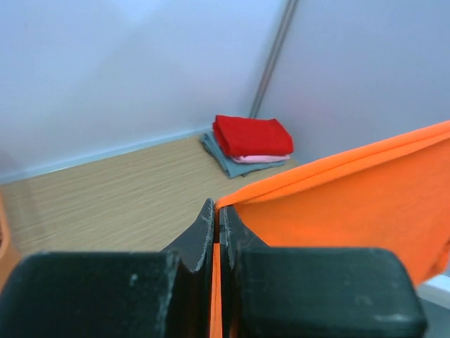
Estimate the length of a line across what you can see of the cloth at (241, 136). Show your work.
Real size ≈ 28.0 cm
Opposite edges: (215, 136), (290, 136)
Size in the image = 290 - 215 = 75 px
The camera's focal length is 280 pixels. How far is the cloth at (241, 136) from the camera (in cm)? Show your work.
Depth = focal length * real size / size in the image = 280 * 28.0 / 75 = 104.5 cm
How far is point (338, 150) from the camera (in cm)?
97.9
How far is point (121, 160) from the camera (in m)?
0.89
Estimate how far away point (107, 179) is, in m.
0.81
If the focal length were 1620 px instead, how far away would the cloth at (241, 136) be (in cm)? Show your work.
Depth = focal length * real size / size in the image = 1620 * 28.0 / 75 = 604.8 cm
